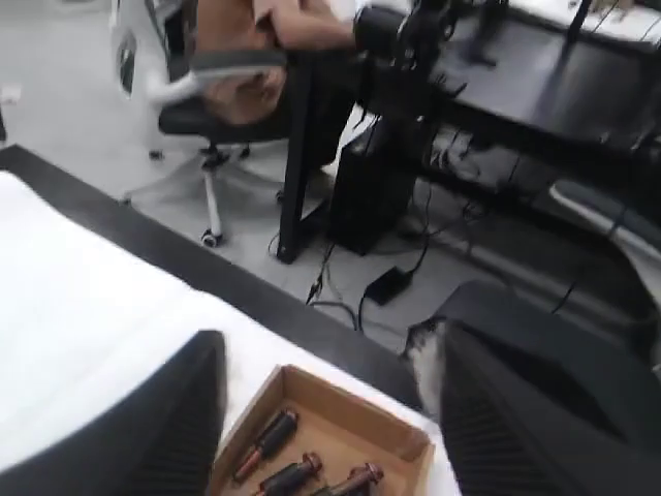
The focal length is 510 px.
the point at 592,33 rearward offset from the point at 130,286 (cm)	49
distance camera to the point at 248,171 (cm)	149
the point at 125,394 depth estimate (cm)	38
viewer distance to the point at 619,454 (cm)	7
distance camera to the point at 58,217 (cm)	48
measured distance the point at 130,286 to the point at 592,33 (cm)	91
